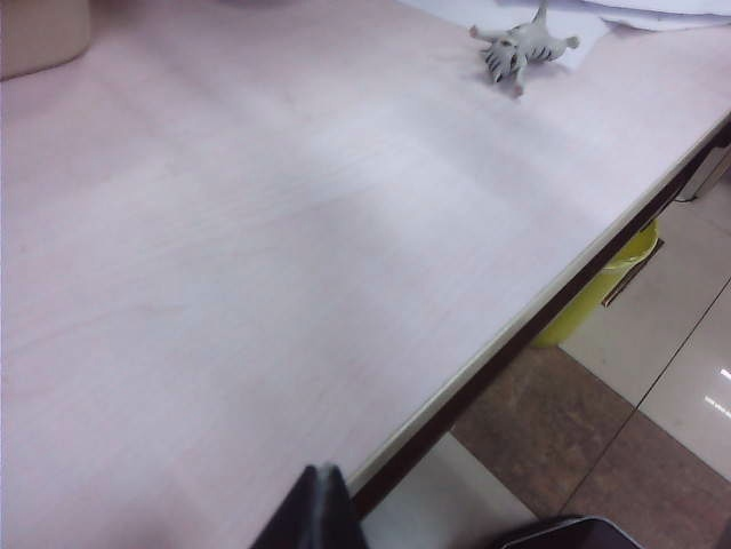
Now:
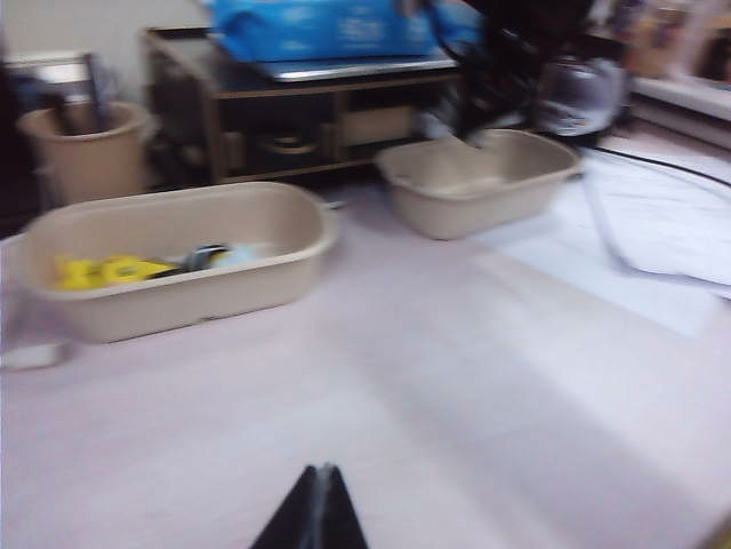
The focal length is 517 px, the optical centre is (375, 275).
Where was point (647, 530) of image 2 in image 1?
[509, 277]
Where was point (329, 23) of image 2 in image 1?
out of view
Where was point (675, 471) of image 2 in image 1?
[545, 212]
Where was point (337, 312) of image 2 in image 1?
[129, 71]
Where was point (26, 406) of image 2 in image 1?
out of view
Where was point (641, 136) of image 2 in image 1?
out of view
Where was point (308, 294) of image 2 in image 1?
[87, 51]
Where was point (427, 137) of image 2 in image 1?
out of view
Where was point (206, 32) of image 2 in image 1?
out of view
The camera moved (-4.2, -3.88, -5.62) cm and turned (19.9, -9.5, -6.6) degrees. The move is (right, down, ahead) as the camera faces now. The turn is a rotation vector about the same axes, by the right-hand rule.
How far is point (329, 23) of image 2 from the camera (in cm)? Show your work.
Match in image 1: out of view, so can't triangulate
Depth ≈ 40.1 cm
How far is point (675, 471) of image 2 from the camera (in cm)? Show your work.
Match in image 1: (545, 212)
Lens distortion: small
Corrected for the turn = (545, 212) rotated by (-19.9, 9.5, 6.6) degrees = (649, 424)
Disparity in y = 424 - 471 = -47 px
Pixels from centre = 424 - 275 = 149 px
Depth = (focal length * move down - pixels from centre * move ahead) / disparity = (517 * (-3.88) - 149 * (-5.62)) / (-47) = (-2005.96 - (-837.38)) / (-47) = -1168.58 / (-47) = 24.9 cm
